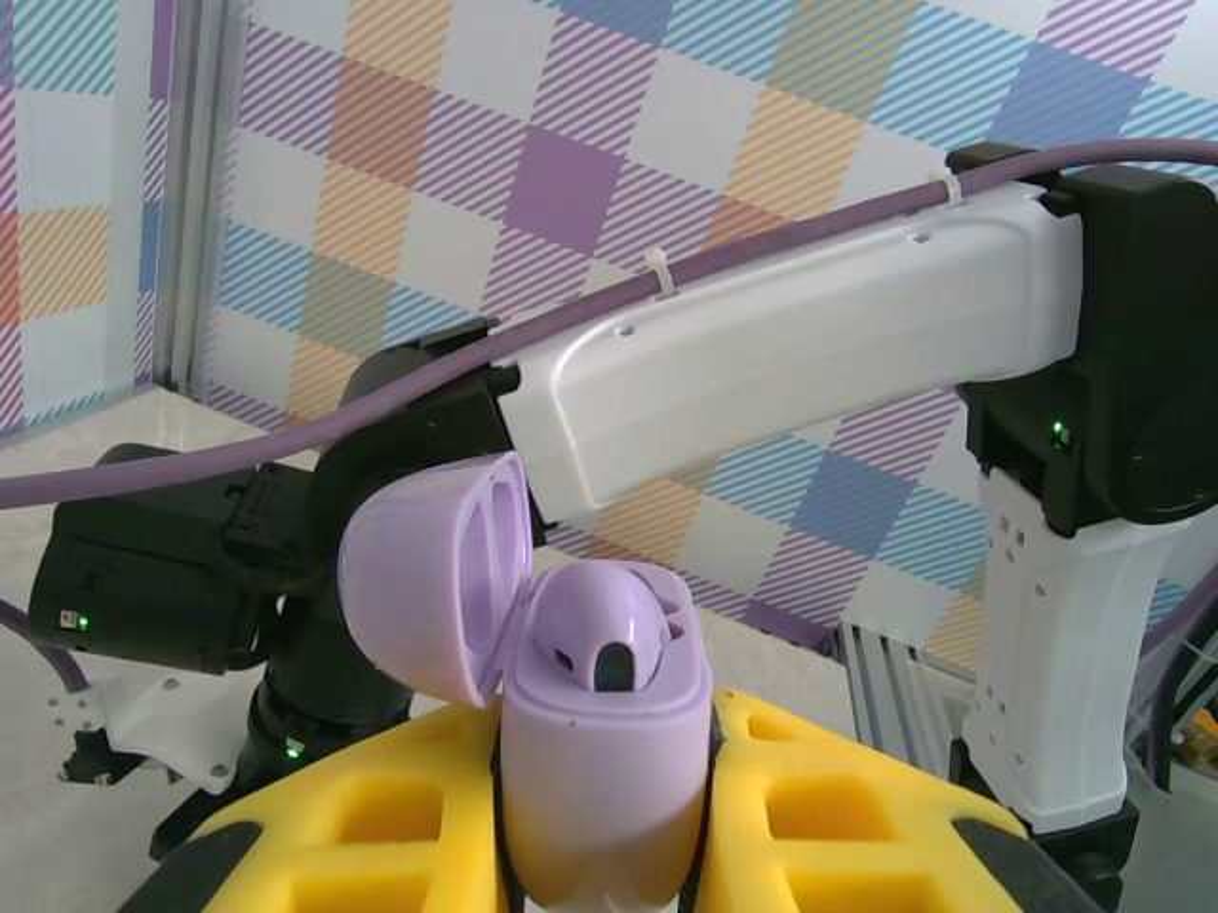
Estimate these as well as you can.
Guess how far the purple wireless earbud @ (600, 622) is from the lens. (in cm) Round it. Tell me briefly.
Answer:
I'd estimate 8 cm.
